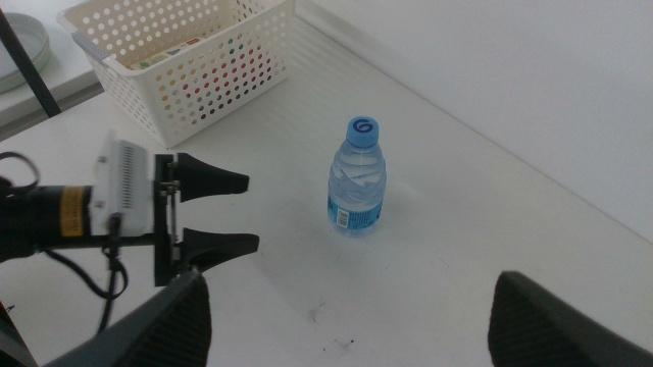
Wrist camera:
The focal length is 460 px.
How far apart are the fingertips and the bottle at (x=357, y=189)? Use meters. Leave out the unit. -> 0.374
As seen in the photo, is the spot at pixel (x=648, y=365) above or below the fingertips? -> below
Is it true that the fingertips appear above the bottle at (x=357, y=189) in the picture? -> no
